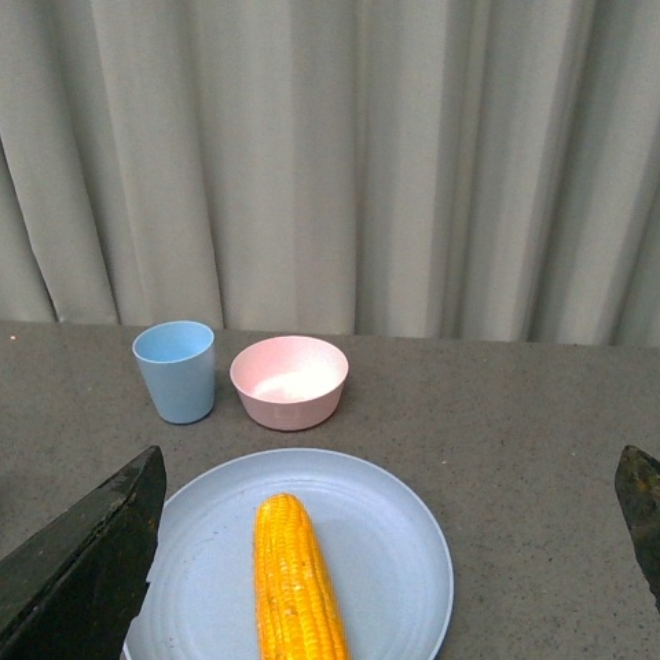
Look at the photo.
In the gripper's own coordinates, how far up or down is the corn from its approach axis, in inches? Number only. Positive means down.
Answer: 9.2
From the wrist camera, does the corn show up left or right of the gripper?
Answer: left
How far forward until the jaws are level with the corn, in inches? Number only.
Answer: 5.0
